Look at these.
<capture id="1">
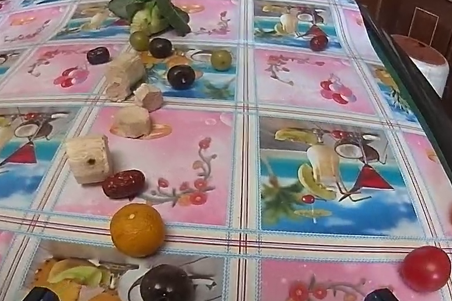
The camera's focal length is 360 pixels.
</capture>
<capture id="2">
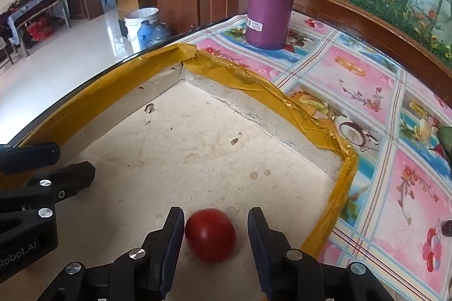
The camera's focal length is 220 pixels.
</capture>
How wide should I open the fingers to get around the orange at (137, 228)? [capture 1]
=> 33 mm
